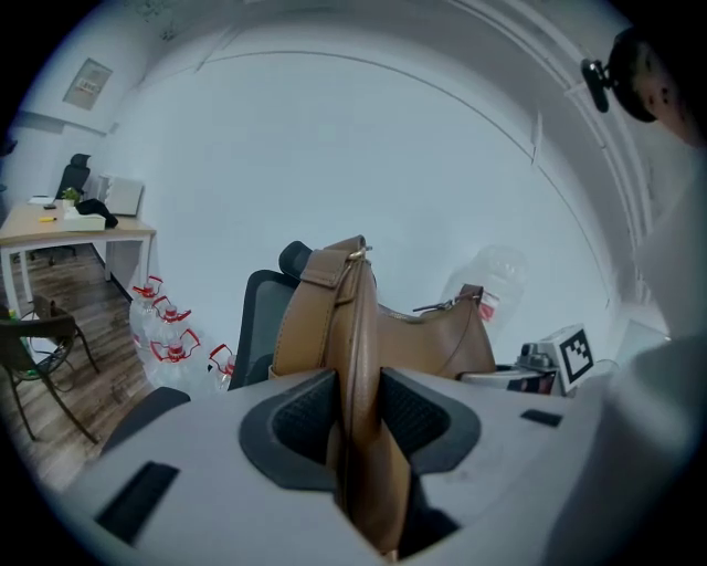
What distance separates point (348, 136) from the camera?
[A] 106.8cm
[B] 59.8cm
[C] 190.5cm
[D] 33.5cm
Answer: [B] 59.8cm
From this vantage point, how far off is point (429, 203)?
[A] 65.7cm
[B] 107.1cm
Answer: [A] 65.7cm
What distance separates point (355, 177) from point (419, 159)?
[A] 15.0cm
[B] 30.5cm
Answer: [B] 30.5cm
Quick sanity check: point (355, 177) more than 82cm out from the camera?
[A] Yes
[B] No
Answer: [B] No
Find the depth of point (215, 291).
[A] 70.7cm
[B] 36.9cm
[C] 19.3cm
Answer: [A] 70.7cm
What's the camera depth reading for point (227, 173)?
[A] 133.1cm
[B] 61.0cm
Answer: [B] 61.0cm
